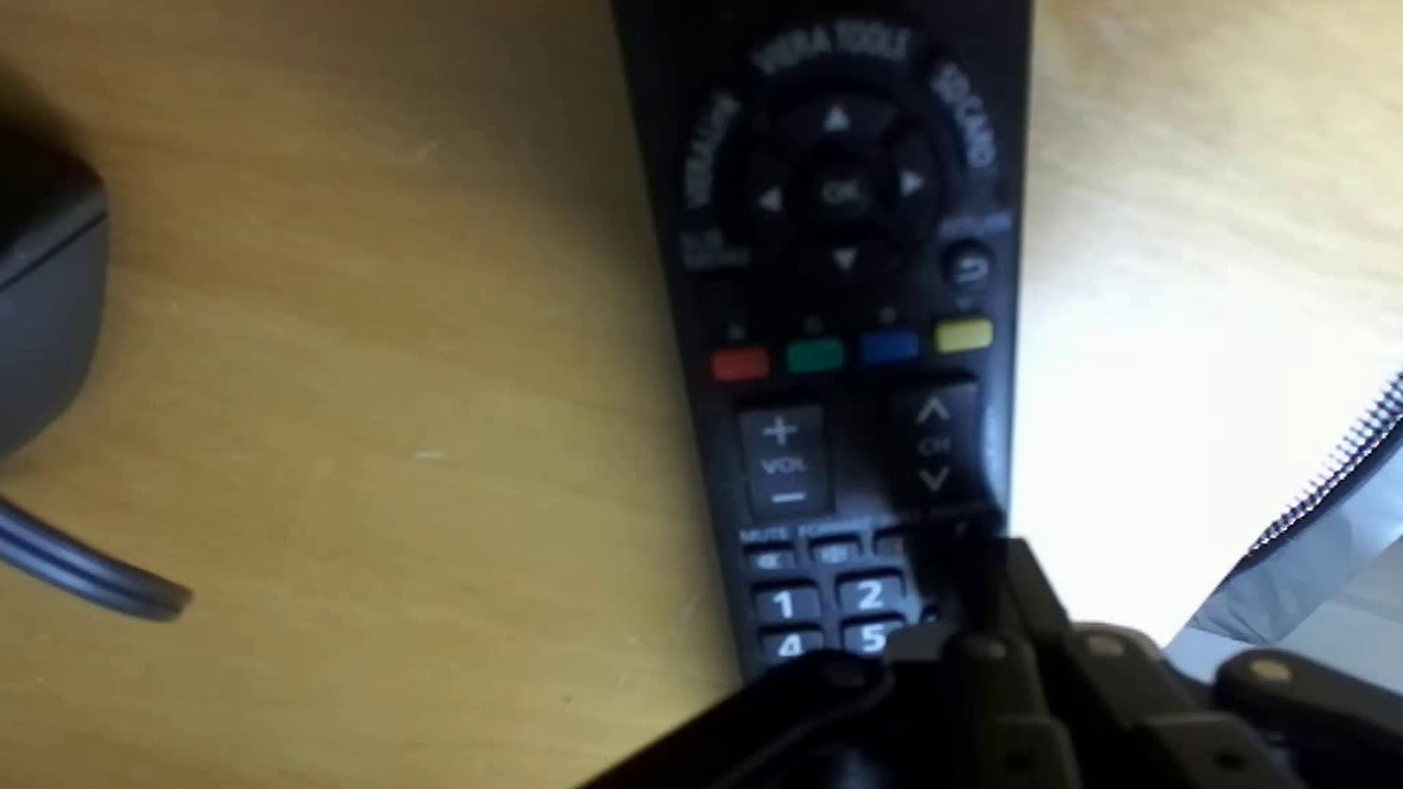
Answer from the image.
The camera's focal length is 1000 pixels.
need width of the button at pixel (x=778, y=432)
Answer in millimeters. Roughly is fine.
about 13 mm
Which one's further back, the button at pixel (x=778, y=432) or the black TV remote control at pixel (x=826, y=114)?
the button
How far from the button at pixel (x=778, y=432) is the black TV remote control at pixel (x=826, y=114)? Answer in millimeters. Roughly is fine.
about 48 mm
